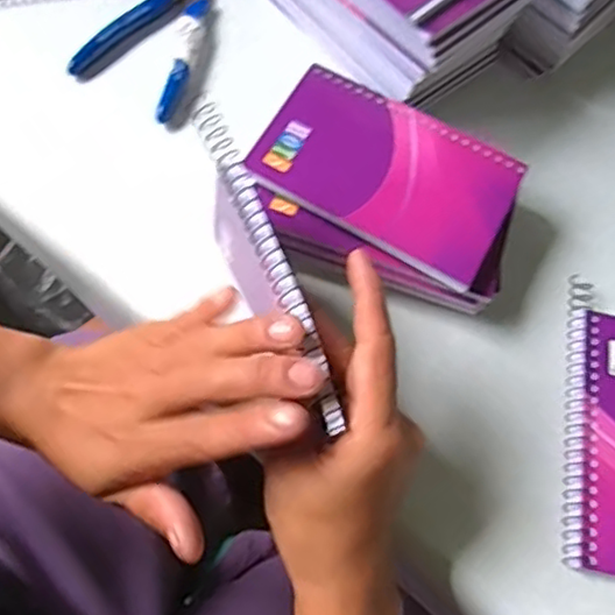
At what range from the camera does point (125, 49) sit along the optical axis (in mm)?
426

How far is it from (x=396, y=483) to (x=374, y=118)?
192mm

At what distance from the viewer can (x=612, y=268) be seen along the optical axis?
0.397m

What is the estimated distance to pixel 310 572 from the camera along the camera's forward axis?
0.299 m

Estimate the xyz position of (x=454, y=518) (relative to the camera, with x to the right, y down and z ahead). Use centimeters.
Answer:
(7.0, 10.1, 34.7)

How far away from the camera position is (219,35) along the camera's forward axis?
437 mm

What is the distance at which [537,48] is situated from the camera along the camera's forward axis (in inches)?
16.47

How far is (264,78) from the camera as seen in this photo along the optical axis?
1.444 feet

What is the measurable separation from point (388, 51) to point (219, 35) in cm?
12.3

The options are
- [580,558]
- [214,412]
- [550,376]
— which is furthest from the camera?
[550,376]

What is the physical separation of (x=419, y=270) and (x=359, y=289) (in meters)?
0.069

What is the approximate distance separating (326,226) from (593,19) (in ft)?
0.692

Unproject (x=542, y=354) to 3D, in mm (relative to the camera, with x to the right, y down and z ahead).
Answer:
(121, 24, 373)

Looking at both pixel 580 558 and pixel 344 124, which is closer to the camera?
pixel 580 558

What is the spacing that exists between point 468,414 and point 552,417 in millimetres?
41

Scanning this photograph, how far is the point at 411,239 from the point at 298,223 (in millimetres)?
57

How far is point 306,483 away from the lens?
287 mm

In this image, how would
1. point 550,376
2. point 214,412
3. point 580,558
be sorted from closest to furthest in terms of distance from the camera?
point 214,412 → point 580,558 → point 550,376

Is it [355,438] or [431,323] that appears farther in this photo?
[431,323]

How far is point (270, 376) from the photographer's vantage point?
0.267 metres

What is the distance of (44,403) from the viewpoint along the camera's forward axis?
0.321m

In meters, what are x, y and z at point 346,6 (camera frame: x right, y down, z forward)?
(0.021, -0.163, 0.377)
